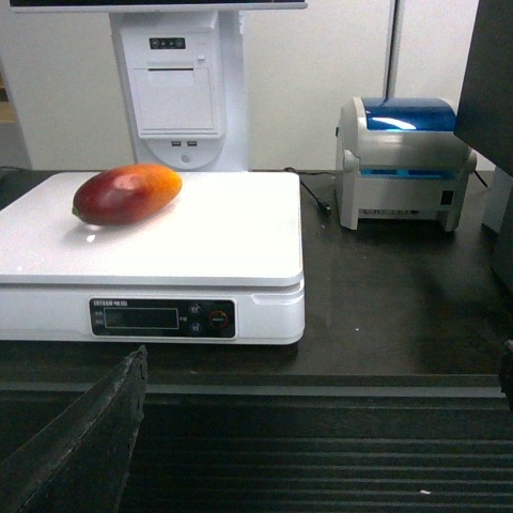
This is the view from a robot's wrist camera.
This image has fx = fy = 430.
How far in the gripper's pointing direction does the scale lie beyond the fingertips? Reply in plain English.
Along the tool axis, the scale sits beyond the tool tip by 24.3cm.

What direction, left or right, puts the gripper in line with the scale? Reply in plain English.
To line up with the scale, the gripper must shift left.

